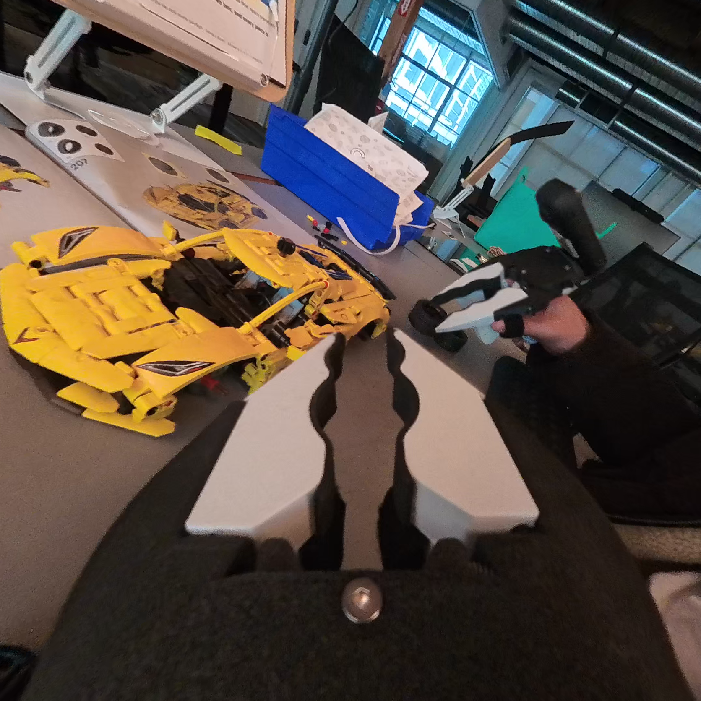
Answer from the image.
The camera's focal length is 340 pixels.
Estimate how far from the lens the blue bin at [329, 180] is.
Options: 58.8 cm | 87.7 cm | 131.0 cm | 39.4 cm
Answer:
58.8 cm
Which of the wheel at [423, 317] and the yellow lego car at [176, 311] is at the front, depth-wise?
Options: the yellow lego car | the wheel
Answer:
the yellow lego car
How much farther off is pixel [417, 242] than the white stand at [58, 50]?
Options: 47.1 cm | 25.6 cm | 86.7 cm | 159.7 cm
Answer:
47.1 cm
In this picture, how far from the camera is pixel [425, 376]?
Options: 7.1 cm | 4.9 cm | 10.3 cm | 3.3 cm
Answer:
10.3 cm
